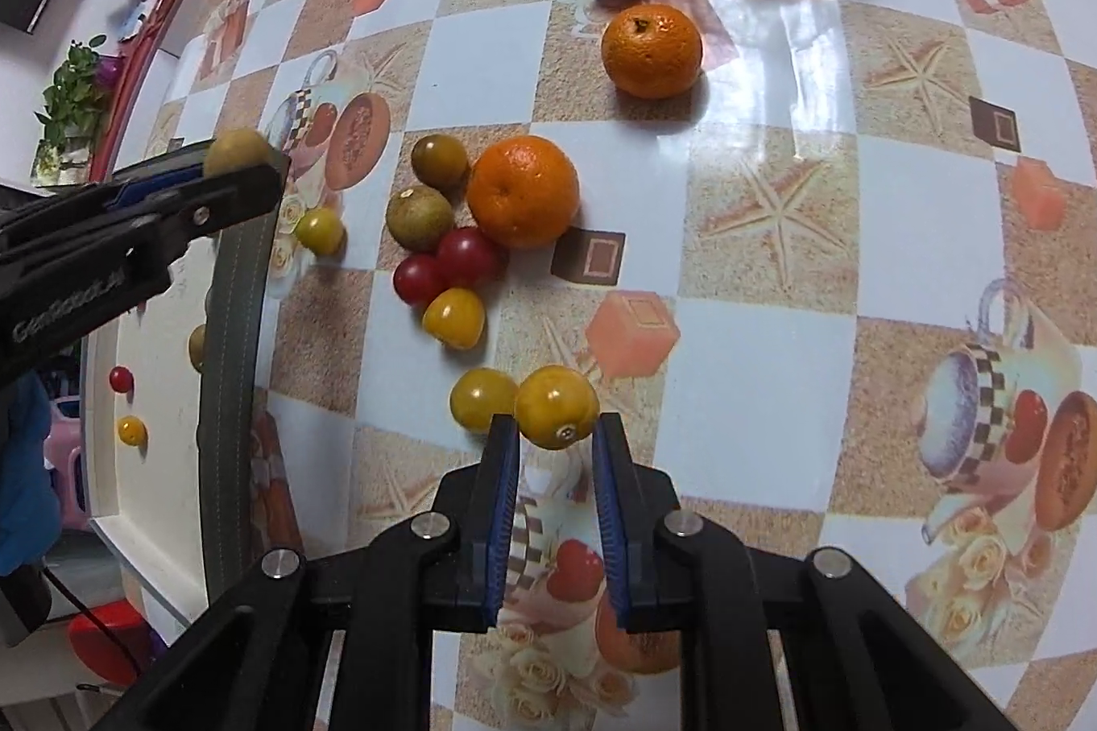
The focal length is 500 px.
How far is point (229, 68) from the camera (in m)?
0.28
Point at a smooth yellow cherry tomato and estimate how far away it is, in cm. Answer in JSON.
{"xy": [557, 405], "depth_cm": 11.9}
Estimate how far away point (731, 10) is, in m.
0.17
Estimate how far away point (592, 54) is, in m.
0.18
